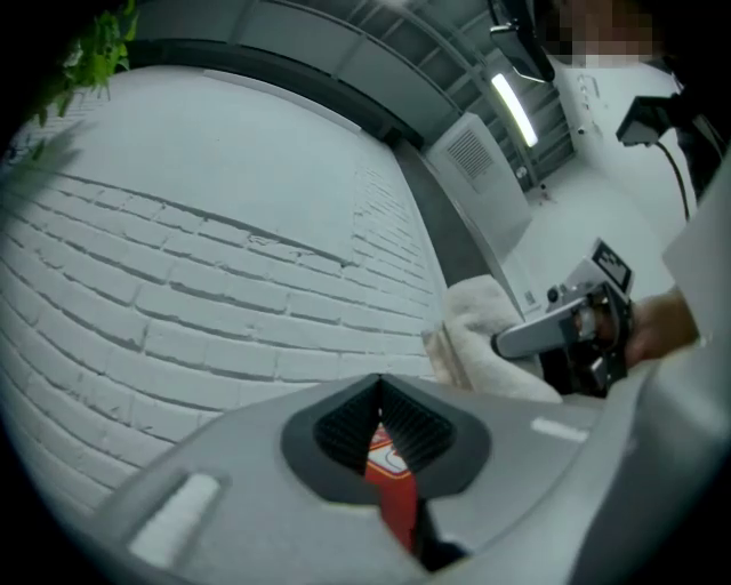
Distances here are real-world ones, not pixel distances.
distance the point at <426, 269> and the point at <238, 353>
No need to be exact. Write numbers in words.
seven hundred fifty-two millimetres
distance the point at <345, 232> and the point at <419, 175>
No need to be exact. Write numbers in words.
nine hundred eighty-two millimetres
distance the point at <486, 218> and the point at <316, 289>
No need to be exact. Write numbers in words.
three thousand forty-six millimetres
